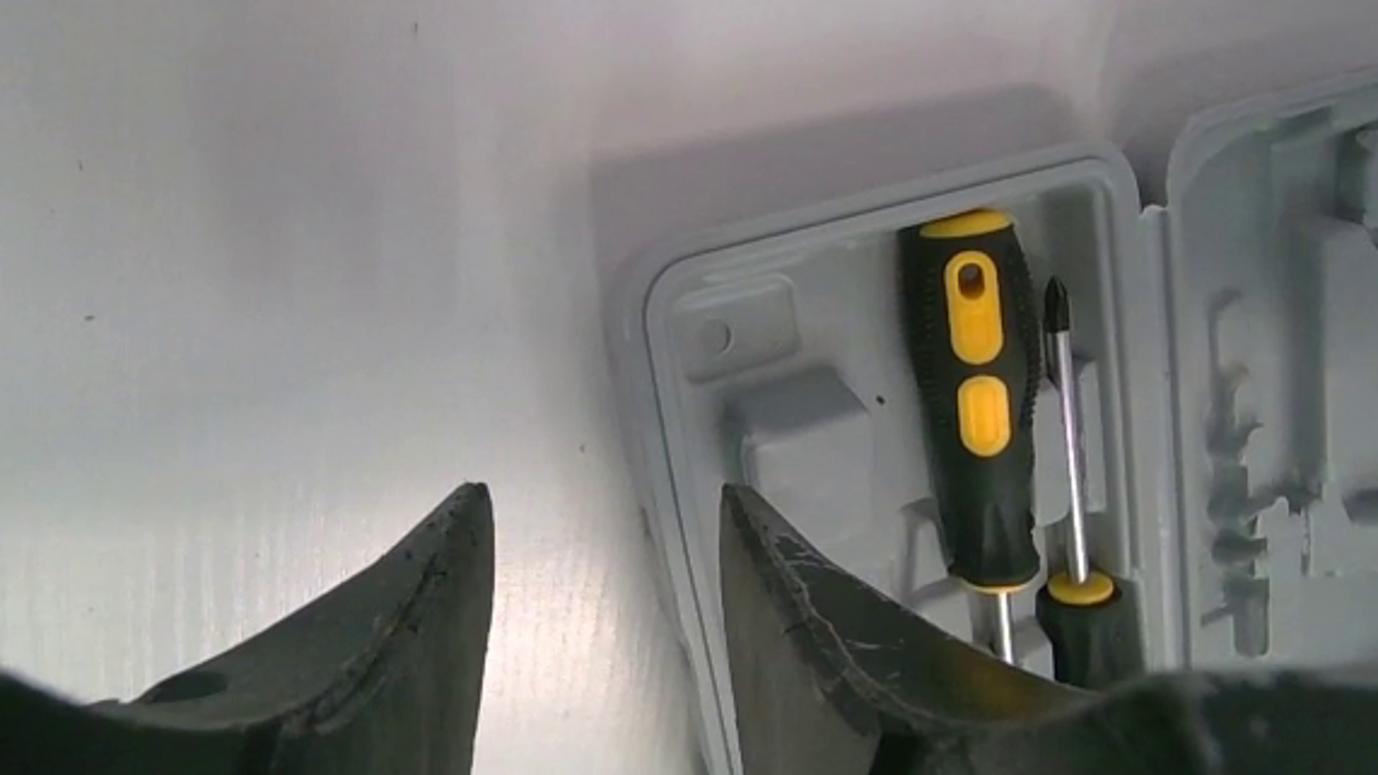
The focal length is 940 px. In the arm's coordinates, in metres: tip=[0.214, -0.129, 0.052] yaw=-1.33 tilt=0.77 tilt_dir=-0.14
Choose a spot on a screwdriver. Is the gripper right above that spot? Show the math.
Screwdriver: at (966, 295)
Going straight down, the gripper lands at: (534, 450)
Gap right in the image ≈ 0.086 m
Gap up in the image ≈ 0.030 m
Image right, in the arm's axes = (cos(yaw), sin(yaw)) = (cos(-1.33), sin(-1.33)) = (0.238, -0.971)
Image up, in the arm's axes = (-sin(yaw), cos(yaw)) = (0.971, 0.238)
Move = gap right · image right + gap up · image up = 0.086 · (0.238, -0.971) + 0.030 · (0.971, 0.238) = (0.050, -0.076) m
Target = tip + move = (0.214, -0.129) + (0.050, -0.076) = (0.264, -0.205) m
Length of the move = √(0.050² + (-0.076)²) = 0.091 m
Lined up (within 0.02 m)? 0.091 ≥ 0.02, so no
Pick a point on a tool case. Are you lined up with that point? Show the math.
Tool case: at (1224, 293)
Going straight down, the gripper lands at: (534, 450)
Gap right in the image ≈ 0.175 m
Gap up in the image ≈ 0.027 m
Image right, in the arm's axes = (cos(yaw), sin(yaw)) = (cos(-1.33), sin(-1.33)) = (0.238, -0.971)
Image up, in the arm's axes = (-sin(yaw), cos(yaw)) = (0.971, 0.238)
Move = gap right · image right + gap up · image up = 0.175 · (0.238, -0.971) + 0.027 · (0.971, 0.238) = (0.068, -0.163) m
Target = tip + move = (0.214, -0.129) + (0.068, -0.163) = (0.282, -0.292) m
Length of the move = √(0.068² + (-0.163)²) = 0.177 m
Lined up (within 0.02 m)? 0.177 ≥ 0.02, so no
